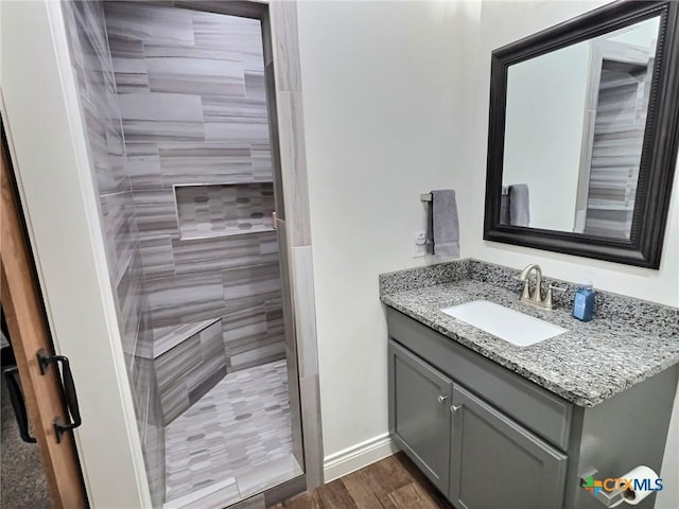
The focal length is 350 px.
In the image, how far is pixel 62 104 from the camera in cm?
83

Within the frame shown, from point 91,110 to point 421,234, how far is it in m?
1.48

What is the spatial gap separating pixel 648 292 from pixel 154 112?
276 centimetres

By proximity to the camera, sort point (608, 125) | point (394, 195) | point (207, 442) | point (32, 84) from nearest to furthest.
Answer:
point (32, 84)
point (608, 125)
point (394, 195)
point (207, 442)

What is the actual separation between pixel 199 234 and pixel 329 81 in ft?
5.23

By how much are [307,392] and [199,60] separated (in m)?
2.22

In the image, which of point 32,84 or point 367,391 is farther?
point 367,391

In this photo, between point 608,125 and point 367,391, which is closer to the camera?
point 608,125

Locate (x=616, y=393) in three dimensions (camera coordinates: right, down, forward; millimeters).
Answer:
(814, 409, 1023)

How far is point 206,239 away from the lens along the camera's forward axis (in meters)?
2.56

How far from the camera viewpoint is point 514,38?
5.25 feet

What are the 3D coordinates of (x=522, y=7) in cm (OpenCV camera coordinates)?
(81, -109, 155)

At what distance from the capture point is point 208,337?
2.63 metres

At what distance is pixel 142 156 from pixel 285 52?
1436 mm

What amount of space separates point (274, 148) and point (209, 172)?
1210 millimetres

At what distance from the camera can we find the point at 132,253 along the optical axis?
1.92 metres

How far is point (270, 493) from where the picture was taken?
167 cm

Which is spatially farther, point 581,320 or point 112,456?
point 581,320

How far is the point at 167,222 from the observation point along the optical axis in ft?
7.98

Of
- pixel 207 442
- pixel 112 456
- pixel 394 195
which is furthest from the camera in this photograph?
pixel 207 442

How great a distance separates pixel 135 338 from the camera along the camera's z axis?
59.6 inches

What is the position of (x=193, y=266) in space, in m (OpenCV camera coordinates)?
(-1.07, 0.09, 2.57)

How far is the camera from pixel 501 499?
50.1 inches
